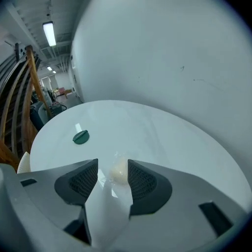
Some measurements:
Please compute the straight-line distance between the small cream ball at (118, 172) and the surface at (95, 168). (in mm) 69 millimeters.
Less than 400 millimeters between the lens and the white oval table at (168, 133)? Yes.
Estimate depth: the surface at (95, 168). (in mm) 93 millimeters.
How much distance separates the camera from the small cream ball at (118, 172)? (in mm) 144 millimeters.
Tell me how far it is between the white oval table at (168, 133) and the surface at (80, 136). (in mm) 286 millimeters.
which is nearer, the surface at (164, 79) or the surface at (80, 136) The surface at (80, 136).
